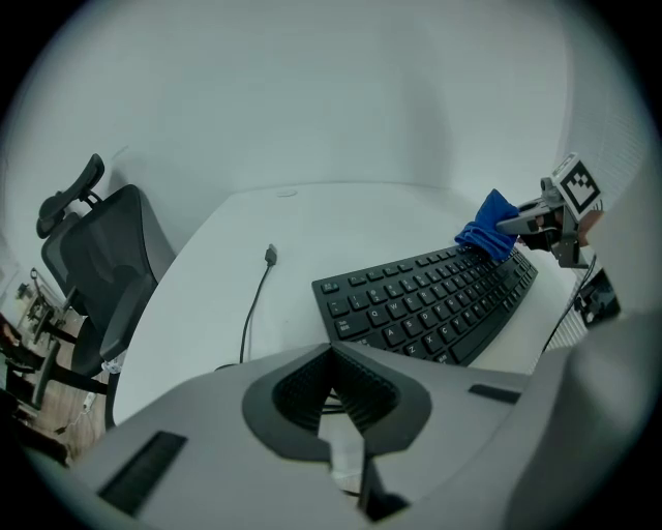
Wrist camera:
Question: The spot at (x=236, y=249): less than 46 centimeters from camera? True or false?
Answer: true

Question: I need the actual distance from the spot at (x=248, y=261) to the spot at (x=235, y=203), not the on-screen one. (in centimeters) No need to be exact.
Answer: 29 centimeters

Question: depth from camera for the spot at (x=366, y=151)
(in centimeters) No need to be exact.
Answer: 43 centimeters

